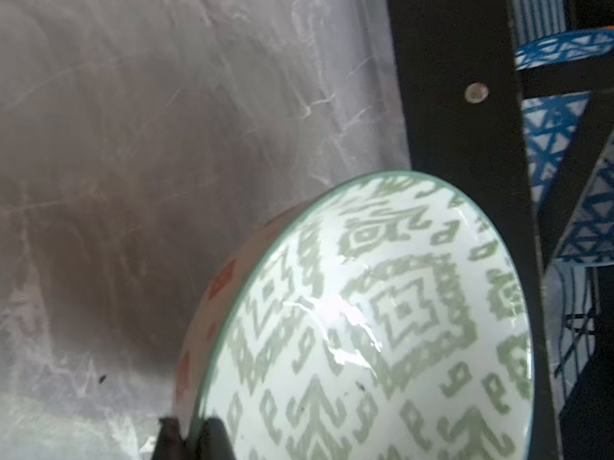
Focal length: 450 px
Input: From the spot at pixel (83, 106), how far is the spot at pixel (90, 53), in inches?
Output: 0.7 inches
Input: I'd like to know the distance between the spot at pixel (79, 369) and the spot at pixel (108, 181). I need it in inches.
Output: 2.4 inches
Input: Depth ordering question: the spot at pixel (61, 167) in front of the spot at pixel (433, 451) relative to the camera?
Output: yes
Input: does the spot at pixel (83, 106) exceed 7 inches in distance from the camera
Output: no
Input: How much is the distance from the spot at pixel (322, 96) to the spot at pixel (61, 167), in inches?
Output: 5.4 inches
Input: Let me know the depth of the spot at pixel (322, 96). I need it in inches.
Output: 9.1 inches
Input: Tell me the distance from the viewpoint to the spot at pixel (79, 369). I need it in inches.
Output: 5.6 inches
